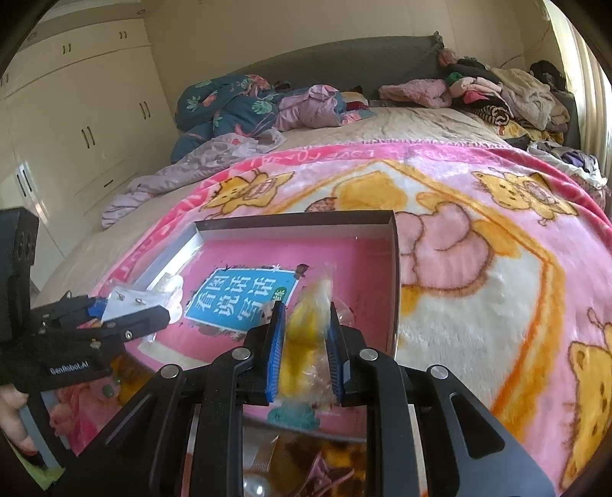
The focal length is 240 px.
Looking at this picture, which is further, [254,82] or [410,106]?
[410,106]

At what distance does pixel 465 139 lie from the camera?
556 millimetres

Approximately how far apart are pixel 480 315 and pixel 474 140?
684 mm

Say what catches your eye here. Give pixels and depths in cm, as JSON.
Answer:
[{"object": "pink cartoon blanket", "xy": [478, 291], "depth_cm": 17.6}]

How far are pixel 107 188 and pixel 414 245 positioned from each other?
249.4cm

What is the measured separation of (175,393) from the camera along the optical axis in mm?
54

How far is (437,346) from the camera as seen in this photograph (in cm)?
15.4

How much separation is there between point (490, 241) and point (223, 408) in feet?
0.983

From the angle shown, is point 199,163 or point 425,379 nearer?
point 425,379

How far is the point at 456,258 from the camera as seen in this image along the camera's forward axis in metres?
0.216

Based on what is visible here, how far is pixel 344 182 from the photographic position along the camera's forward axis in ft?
1.355

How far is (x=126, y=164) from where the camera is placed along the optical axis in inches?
69.47

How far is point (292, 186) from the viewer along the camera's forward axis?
0.452m

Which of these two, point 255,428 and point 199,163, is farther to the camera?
point 199,163

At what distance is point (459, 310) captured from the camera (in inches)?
6.70

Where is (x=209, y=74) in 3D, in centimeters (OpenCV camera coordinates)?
(-99.8, -186.5, 181.0)

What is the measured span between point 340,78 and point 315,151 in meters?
1.420

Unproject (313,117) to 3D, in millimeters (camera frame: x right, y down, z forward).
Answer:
(48, -660, 1023)
